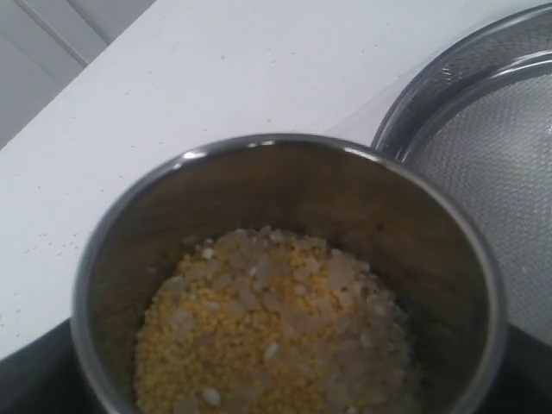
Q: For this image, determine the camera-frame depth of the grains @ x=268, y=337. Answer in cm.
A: 8.3 cm
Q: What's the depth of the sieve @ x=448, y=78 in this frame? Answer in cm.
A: 23.9 cm
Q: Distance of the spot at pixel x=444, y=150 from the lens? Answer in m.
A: 0.253 m
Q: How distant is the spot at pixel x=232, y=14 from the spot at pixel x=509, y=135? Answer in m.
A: 0.256 m
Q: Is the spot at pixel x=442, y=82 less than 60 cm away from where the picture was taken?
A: yes
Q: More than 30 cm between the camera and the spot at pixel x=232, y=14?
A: yes
